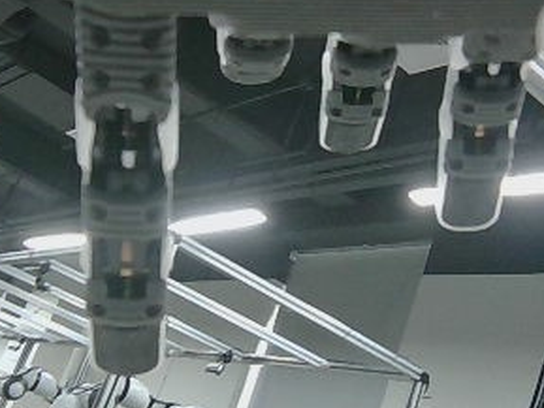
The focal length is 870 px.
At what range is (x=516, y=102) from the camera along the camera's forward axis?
0.680 ft

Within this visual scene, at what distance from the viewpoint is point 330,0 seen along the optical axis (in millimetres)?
102

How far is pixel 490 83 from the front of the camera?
20.1 centimetres

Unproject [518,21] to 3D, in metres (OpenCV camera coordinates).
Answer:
(0.029, -0.021, 0.102)

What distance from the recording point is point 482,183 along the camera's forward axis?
0.733 ft

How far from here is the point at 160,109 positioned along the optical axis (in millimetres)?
146

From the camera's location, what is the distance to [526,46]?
0.172 metres

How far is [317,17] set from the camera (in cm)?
10.5

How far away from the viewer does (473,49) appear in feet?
0.591

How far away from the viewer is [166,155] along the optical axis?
15.9cm
